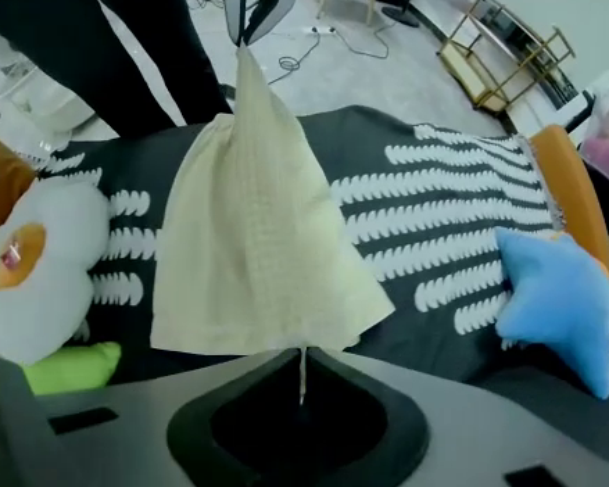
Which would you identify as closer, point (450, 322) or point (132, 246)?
point (132, 246)

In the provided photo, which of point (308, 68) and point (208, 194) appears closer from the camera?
point (208, 194)

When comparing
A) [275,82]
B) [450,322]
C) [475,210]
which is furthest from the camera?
[275,82]

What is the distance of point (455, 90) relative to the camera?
1.057 m

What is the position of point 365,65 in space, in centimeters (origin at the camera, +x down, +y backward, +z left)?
(-103.2, -98.4, -35.7)

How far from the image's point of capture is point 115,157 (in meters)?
0.298

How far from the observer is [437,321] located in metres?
0.297

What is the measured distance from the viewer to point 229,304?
26.1 cm

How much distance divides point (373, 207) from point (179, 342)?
1.156 feet

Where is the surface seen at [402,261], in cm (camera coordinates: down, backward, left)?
(2.9, -31.8, -15.8)

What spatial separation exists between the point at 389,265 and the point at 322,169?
0.618 feet

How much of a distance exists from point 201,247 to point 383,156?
0.344 metres

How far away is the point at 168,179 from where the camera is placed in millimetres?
293

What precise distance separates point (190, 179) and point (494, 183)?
606 millimetres

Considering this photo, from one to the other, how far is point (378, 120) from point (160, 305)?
1.673 ft

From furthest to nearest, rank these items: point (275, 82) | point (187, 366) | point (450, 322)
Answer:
1. point (275, 82)
2. point (450, 322)
3. point (187, 366)

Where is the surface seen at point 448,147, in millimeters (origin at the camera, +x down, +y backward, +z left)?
(-213, -391, -320)

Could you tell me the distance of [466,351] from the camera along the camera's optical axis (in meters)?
0.281

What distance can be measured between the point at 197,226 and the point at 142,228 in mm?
92

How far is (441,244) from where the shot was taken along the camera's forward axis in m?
0.327

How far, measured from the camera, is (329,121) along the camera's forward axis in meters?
0.373

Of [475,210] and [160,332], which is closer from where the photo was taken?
[160,332]

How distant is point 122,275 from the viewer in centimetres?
24.8
